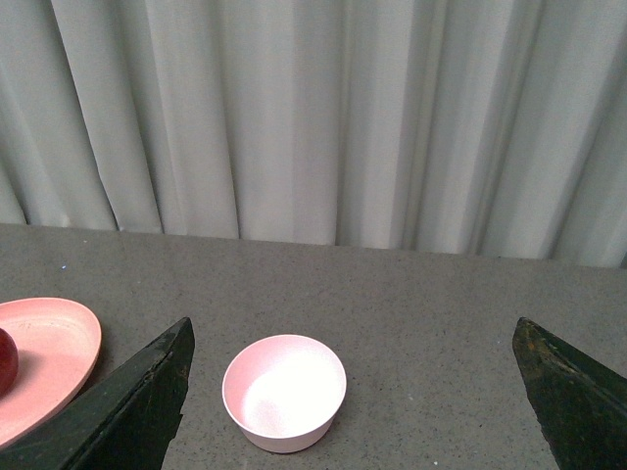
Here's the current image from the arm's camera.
distance camera the surface at 434,91
Report lengths in cm. Use a full sentence.
The distance from the camera to the surface at 434,91 is 59.4 centimetres.
distance camera the surface at 81,376
Report lengths in cm. Use a full sentence.
The distance from the camera to the surface at 81,376 is 41.3 centimetres.
distance camera the surface at 345,280
Report lengths in cm. Use a full sentence.
The distance from the camera to the surface at 345,280 is 61.2 centimetres.
distance camera the surface at 418,225
Report lengths in cm. Use a full sentence.
The distance from the camera to the surface at 418,225 is 71.9 centimetres.
distance camera the surface at 193,52
Report lengths in cm. Use a full sentence.
The distance from the camera to the surface at 193,52 is 54.0 centimetres.
distance camera the surface at 400,297
Report lengths in cm. Use a full sentence.
The distance from the camera to the surface at 400,297 is 57.8 centimetres.
Tell me the distance between the surface at 418,225 and the surface at 472,198. Report lengths in cm. Reply in plain English.
Straight-line distance, the surface at 418,225 to the surface at 472,198: 11.1 centimetres.
More than 140 centimetres between the camera and the surface at 472,198?
No
